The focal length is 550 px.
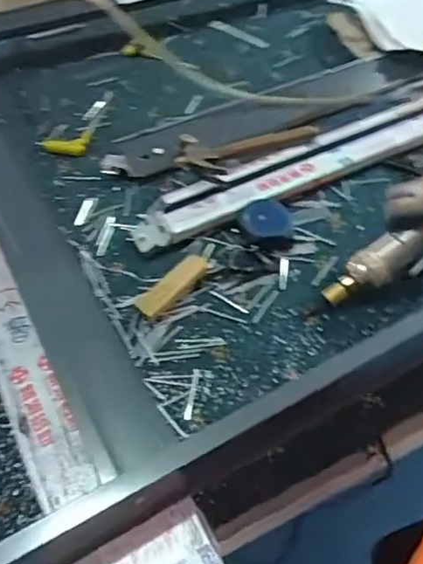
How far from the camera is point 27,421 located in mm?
498

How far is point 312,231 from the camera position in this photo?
705 millimetres

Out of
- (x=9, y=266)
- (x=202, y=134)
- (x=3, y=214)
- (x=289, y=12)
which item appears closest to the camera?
(x=9, y=266)

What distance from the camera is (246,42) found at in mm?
966

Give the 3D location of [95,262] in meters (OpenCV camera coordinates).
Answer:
(-0.143, -0.024, 0.667)

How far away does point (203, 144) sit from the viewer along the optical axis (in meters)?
0.738

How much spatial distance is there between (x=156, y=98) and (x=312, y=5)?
0.411 meters

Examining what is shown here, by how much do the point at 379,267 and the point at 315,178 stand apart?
0.185 meters

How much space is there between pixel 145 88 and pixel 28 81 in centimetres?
19.7

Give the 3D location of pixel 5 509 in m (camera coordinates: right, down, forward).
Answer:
(-0.187, 0.206, 0.499)

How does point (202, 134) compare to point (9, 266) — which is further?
point (202, 134)

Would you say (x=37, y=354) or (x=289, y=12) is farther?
(x=289, y=12)

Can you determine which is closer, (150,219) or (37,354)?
(37,354)

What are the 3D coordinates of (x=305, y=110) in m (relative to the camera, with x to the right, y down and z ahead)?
(0.141, -0.260, 0.825)

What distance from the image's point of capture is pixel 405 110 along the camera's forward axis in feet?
2.667

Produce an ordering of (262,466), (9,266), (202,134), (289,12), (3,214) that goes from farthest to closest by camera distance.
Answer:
(289,12), (202,134), (3,214), (9,266), (262,466)

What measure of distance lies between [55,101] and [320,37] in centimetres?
48.3

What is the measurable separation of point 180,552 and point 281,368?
21.6 cm

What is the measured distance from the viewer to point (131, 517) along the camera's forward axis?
43.4 cm

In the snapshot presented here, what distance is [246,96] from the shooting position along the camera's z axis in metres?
0.810

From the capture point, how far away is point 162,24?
1021 mm

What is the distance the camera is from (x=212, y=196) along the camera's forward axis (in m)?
0.707

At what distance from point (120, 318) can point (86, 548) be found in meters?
0.254
